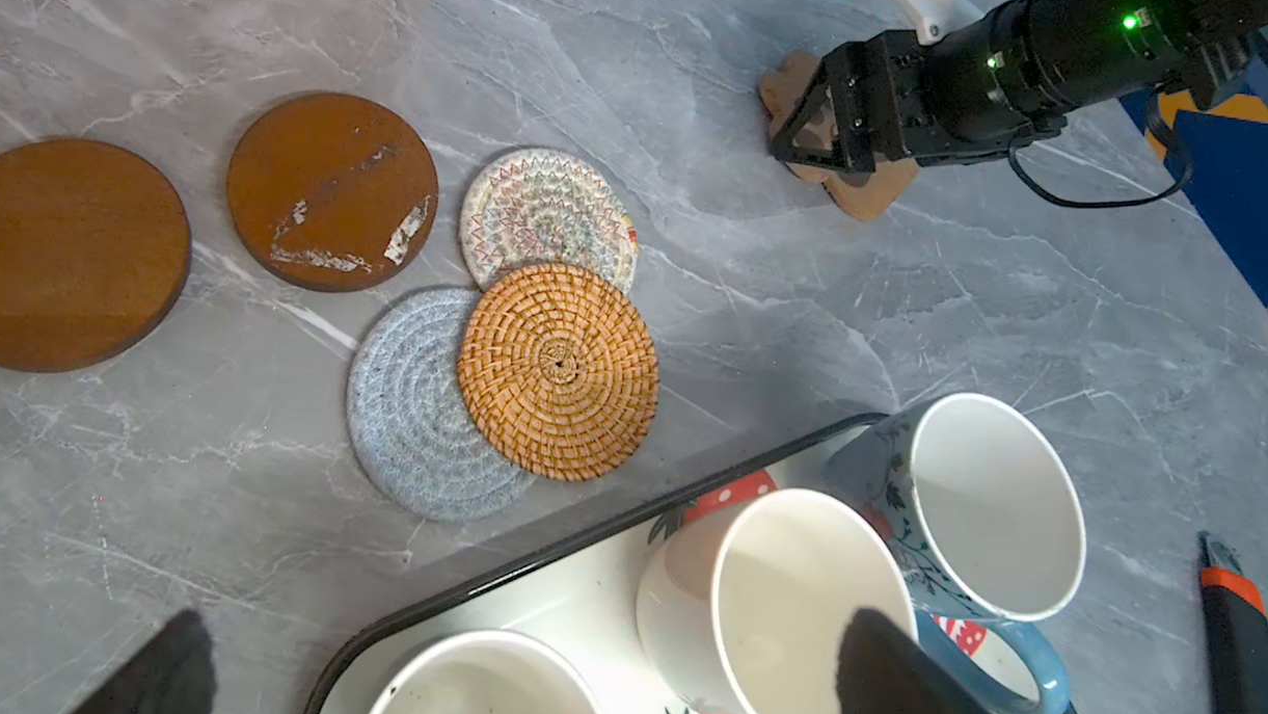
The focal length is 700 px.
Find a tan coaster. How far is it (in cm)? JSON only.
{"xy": [558, 360], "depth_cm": 36.7}
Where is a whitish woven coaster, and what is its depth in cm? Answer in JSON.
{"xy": [544, 212], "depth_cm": 40.9}
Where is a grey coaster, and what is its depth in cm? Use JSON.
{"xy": [426, 455], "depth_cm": 33.6}
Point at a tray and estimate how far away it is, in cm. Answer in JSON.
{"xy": [565, 593], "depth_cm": 32.6}
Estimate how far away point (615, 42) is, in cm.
48.1
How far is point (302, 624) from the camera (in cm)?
29.9
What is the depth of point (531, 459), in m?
0.34
